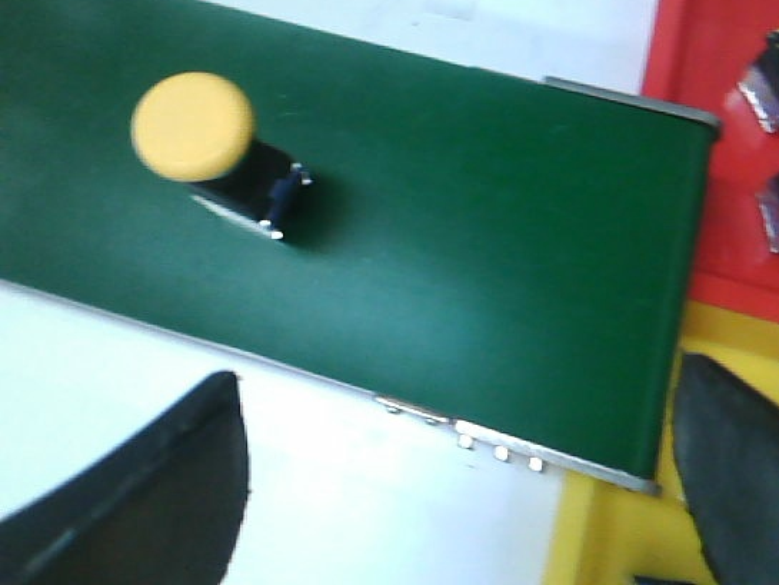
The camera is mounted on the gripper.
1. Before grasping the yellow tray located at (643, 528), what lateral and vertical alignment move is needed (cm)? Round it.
Approximately 8cm right and 17cm down.
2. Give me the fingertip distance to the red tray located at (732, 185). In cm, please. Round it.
30cm.
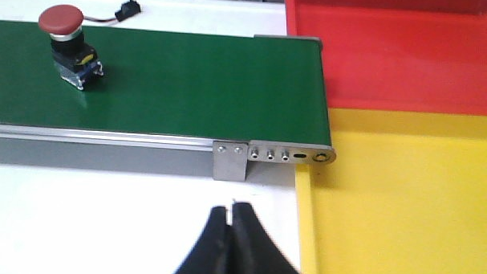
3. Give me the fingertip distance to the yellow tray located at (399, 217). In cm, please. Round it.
32cm.
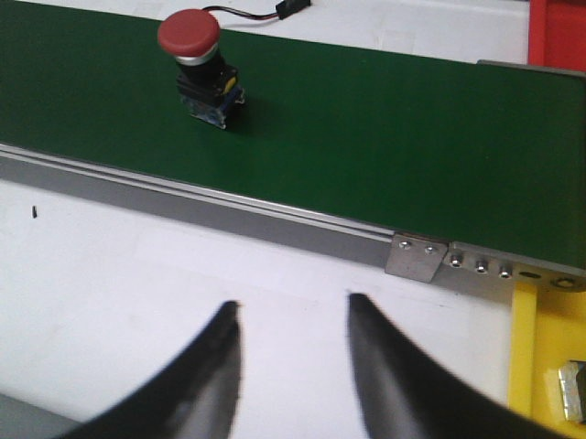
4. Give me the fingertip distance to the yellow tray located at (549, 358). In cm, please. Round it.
26cm.
